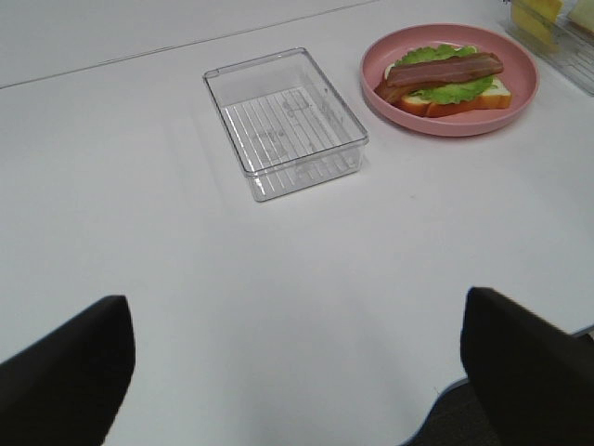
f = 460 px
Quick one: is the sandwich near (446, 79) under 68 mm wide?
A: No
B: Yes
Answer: A: No
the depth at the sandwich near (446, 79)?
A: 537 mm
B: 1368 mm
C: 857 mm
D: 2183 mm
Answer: A: 537 mm
